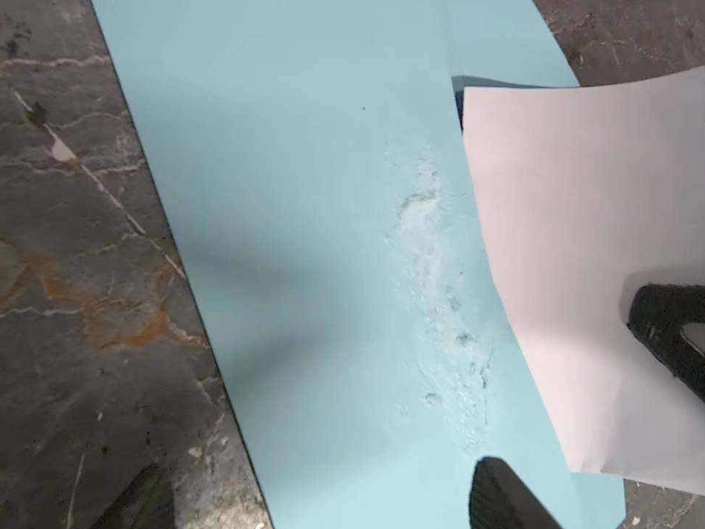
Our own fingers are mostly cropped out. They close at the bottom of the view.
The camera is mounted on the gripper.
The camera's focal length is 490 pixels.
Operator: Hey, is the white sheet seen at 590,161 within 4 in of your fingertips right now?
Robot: No.
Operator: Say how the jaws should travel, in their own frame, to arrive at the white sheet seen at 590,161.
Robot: 3.7 in right, then 1.1 in up, then 3.8 in forward.
